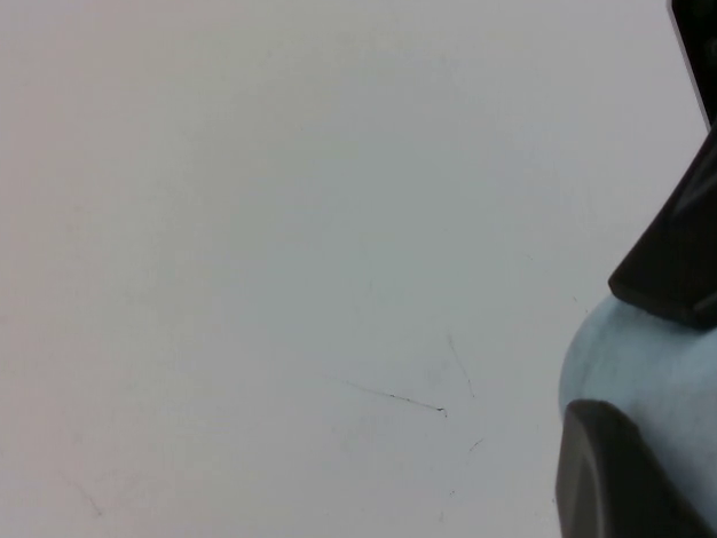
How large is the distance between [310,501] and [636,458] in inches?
18.01

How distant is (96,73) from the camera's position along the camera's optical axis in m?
0.444

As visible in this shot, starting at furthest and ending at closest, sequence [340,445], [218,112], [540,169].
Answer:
1. [540,169]
2. [340,445]
3. [218,112]

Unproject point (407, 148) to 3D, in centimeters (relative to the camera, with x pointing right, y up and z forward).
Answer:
(3.8, 9.5, 54.9)

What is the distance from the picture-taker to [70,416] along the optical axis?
44.0cm

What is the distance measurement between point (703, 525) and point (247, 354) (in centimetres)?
44.1

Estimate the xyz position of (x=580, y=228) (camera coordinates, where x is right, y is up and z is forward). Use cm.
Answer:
(19.5, 3.6, 61.7)

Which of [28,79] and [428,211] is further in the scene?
[428,211]

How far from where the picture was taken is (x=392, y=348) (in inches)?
21.71

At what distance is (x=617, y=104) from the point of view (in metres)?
0.624

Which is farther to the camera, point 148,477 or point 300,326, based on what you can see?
point 300,326

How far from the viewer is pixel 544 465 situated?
0.616 meters

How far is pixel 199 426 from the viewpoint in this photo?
48.2 cm

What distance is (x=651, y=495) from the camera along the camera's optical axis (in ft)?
0.269

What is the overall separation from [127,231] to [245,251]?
0.080 m

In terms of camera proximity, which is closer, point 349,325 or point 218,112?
point 218,112

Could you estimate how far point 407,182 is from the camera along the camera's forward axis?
0.550 meters

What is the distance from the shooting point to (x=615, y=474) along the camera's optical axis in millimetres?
87

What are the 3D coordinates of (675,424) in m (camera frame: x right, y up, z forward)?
(0.046, -0.023, 0.102)

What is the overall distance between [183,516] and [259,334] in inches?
5.19

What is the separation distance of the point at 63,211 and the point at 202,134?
0.336 ft

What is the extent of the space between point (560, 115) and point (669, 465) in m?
0.562

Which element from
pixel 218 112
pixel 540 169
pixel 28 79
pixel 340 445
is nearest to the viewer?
pixel 28 79
